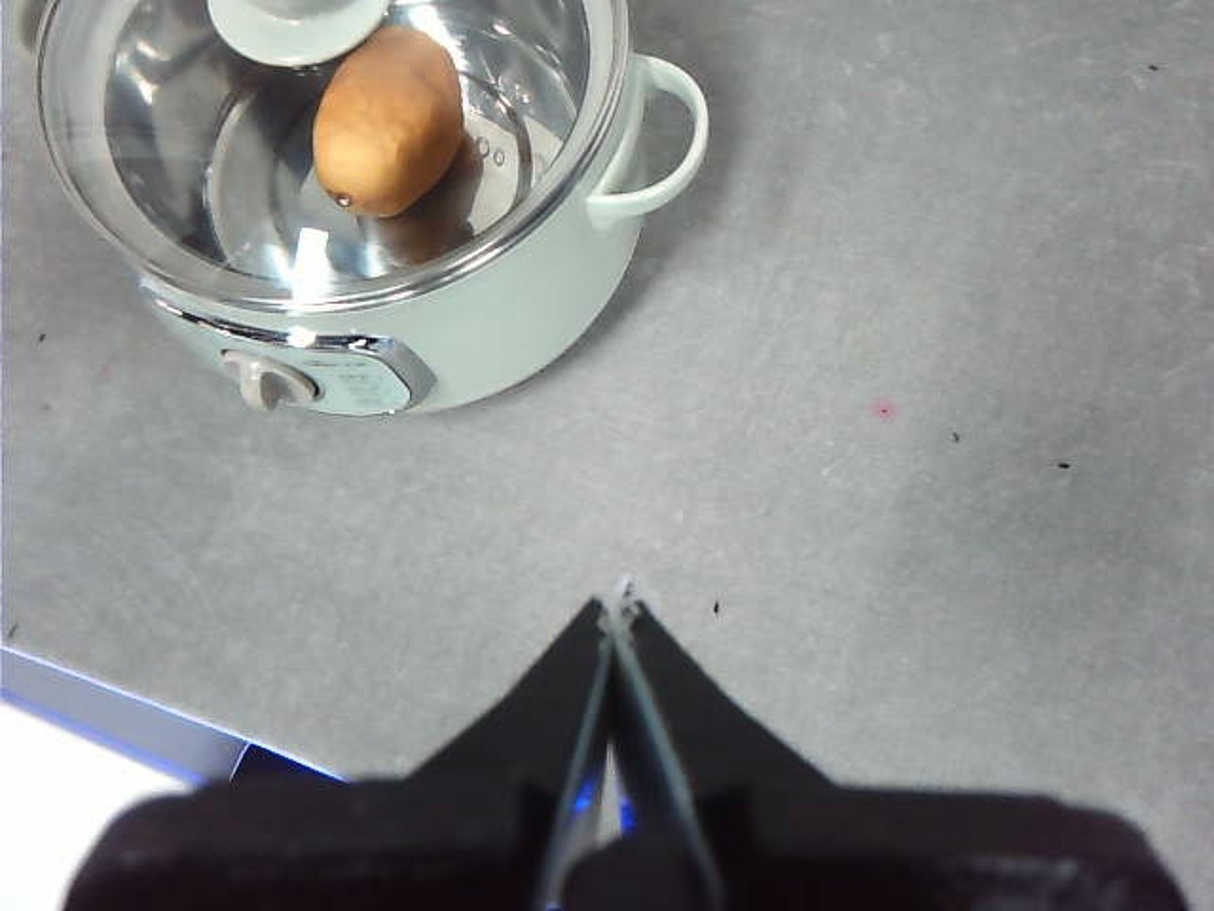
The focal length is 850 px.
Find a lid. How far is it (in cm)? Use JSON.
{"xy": [179, 137], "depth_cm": 40.9}
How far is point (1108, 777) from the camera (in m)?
0.39
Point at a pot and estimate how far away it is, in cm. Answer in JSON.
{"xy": [334, 312], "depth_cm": 31.9}
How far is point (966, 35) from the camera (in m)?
0.50
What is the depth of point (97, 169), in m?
0.35
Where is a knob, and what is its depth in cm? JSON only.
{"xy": [268, 380], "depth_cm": 35.7}
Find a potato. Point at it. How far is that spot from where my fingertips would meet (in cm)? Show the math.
Where the fingertips would meet: at (621, 617), depth: about 13.4 cm
Potato: at (389, 118), depth: about 37.2 cm
Ahead = object depth - fingertip depth = 37.2 - 13.4 = 23.8 cm
Right of the fingertips: about -10.0 cm
Down from the fingertips: about -17.1 cm
Total distance = sqrt(ahead^2 + right^2 + down^2) = sqrt(23.8^2 + (-10.0)^2 + (-17.1)^2) = 31.0 cm
